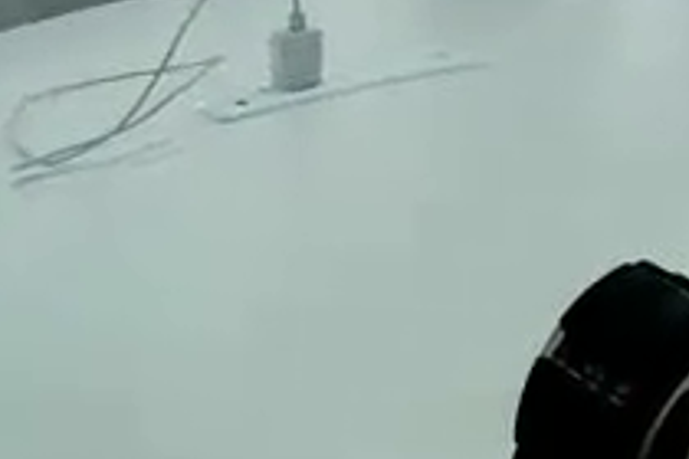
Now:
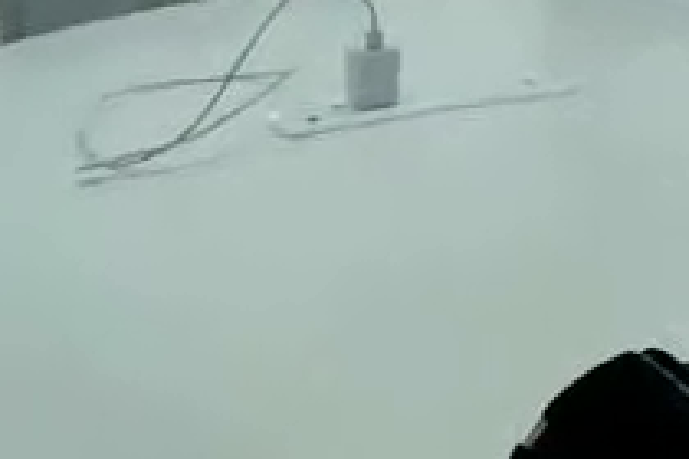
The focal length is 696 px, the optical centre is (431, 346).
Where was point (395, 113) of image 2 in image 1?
[322, 91]
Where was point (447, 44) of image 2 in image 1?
[368, 23]
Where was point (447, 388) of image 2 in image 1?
[427, 337]
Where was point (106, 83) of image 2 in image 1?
[23, 90]
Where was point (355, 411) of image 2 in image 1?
[343, 366]
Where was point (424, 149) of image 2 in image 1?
[355, 124]
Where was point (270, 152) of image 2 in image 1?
[204, 138]
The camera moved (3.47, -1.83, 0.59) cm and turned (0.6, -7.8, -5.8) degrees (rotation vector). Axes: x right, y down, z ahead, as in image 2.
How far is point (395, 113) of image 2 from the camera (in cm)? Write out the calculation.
In image 1: (322, 91)
Lens distortion: too large to triangulate
Estimated depth ≈ 58.2 cm
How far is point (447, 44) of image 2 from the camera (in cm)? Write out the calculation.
In image 1: (368, 23)
Lens distortion: too large to triangulate
Estimated depth ≈ 78.1 cm
